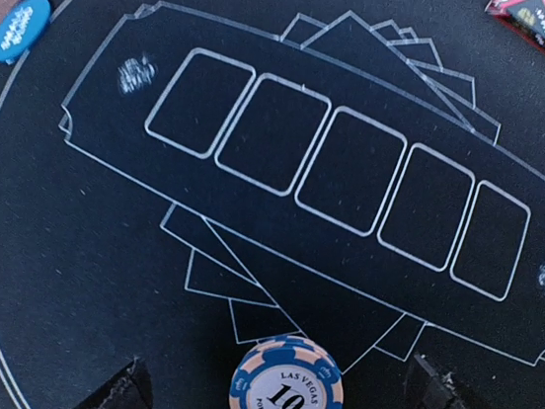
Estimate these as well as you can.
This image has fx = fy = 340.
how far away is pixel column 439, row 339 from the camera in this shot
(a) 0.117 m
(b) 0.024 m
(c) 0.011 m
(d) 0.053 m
a

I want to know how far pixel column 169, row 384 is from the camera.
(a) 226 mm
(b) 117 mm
b

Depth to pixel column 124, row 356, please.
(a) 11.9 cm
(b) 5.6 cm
a

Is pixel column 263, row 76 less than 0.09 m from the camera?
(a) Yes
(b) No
b

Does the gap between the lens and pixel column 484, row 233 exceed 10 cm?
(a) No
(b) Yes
b

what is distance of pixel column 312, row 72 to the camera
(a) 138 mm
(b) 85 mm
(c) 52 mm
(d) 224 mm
a

